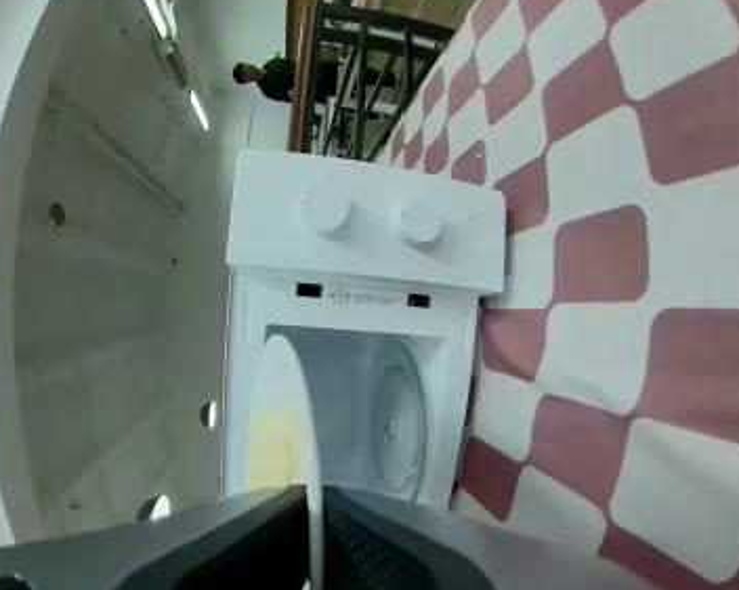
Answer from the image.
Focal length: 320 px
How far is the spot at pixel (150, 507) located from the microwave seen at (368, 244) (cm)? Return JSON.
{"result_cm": 355.2}
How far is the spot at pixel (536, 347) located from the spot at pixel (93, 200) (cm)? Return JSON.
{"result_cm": 410.2}
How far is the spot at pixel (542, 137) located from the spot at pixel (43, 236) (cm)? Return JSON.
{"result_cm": 354.9}
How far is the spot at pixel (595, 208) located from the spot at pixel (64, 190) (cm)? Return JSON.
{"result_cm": 377.8}
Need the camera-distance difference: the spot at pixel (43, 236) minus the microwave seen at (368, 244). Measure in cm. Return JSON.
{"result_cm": 173.9}
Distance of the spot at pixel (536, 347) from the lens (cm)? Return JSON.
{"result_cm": 26.1}
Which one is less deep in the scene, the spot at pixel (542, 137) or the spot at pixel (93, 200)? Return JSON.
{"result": "spot at pixel (542, 137)"}
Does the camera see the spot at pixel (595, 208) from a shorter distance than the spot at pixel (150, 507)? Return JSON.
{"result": true}
